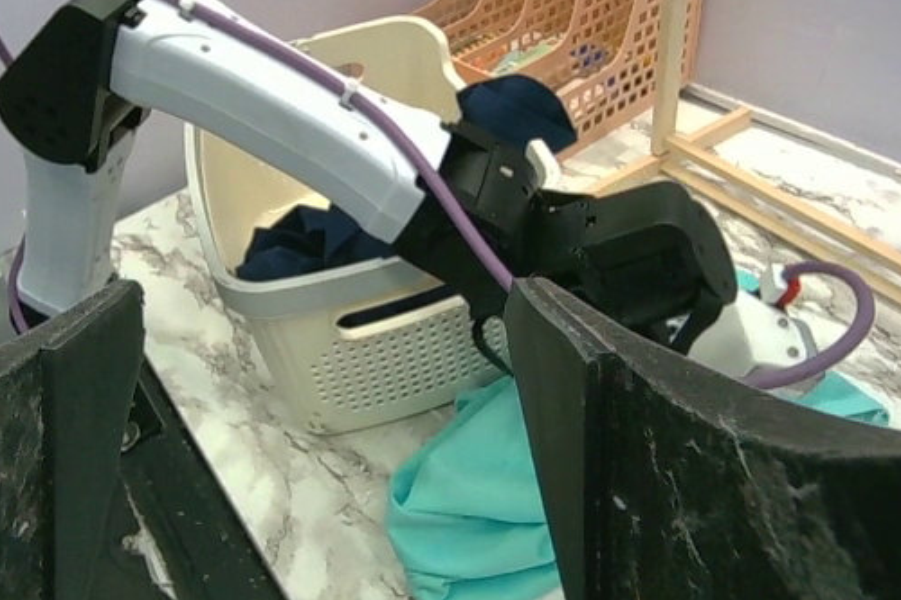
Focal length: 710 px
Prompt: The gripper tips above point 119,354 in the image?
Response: yes

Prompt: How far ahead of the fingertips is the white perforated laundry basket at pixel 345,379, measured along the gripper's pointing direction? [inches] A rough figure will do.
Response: 6

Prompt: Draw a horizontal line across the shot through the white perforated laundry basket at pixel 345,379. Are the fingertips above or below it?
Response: above

